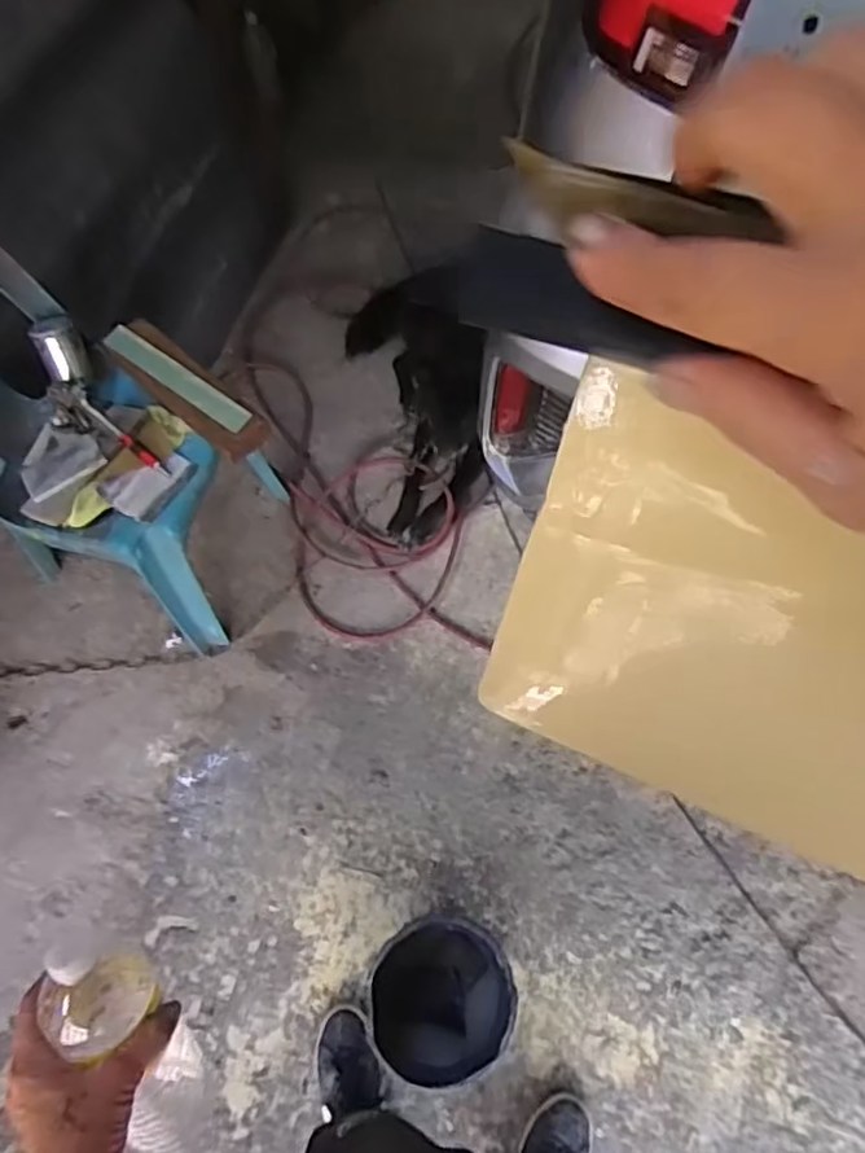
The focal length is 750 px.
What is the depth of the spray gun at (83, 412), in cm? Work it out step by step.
Edges: (50, 318), (146, 466)
Actual span ≈ 29.9 cm
Span in pixels = √((146 − 50)² + (466 − 318)²) = 176 px
Distance = focal length × actual span ÷ span in pixels = 750 × 29.9 ÷ 176 = 127.4 cm
